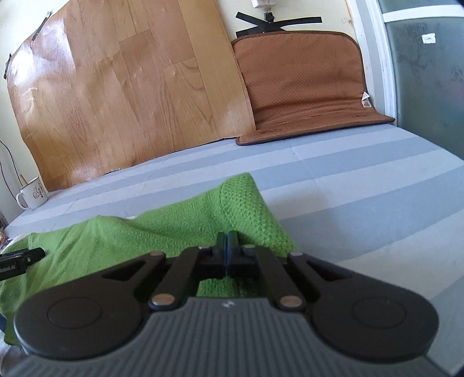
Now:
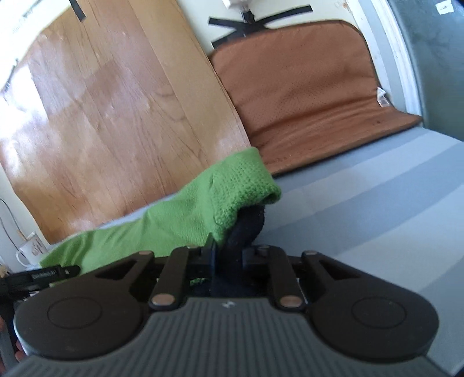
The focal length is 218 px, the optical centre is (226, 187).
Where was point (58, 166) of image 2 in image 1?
[75, 115]
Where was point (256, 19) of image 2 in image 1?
[274, 20]
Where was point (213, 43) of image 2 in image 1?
[237, 32]
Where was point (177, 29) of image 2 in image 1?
[210, 16]
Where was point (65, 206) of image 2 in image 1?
[73, 154]
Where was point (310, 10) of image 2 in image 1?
[320, 21]
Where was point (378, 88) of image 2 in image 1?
[364, 93]
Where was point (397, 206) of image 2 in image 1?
[357, 162]
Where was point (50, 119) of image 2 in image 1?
[78, 70]
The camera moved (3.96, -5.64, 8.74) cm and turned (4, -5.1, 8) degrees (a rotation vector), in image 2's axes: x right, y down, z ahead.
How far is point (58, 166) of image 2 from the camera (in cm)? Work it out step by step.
In image 1: (75, 115)
Lens distortion: too large to triangulate
Estimated depth ≈ 44.9 cm
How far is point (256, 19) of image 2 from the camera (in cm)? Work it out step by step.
In image 1: (274, 20)
Lens distortion: too large to triangulate
Estimated depth ≈ 32.2 cm
